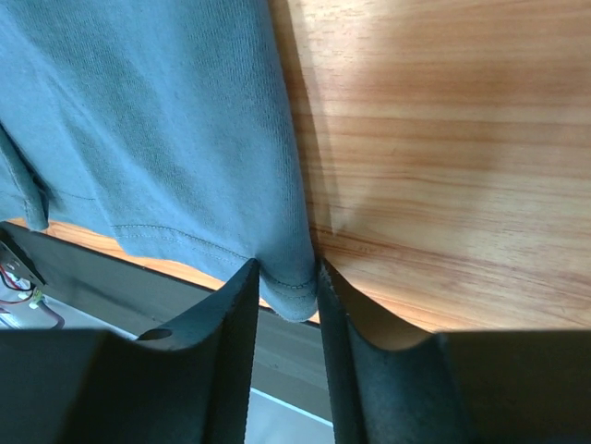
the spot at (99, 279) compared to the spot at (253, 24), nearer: The spot at (253, 24)
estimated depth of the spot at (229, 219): 5.4 inches
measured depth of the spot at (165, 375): 1.8 inches
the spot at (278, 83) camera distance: 3.7 inches
